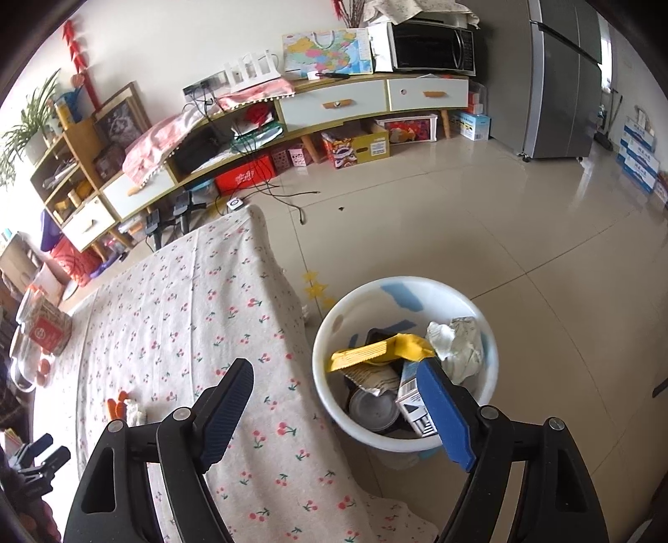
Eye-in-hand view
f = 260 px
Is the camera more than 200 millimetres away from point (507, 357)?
Yes.

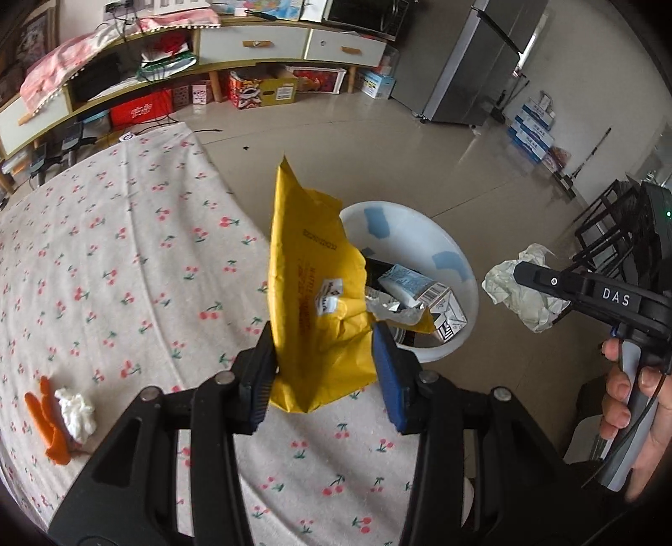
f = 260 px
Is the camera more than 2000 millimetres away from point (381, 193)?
No.

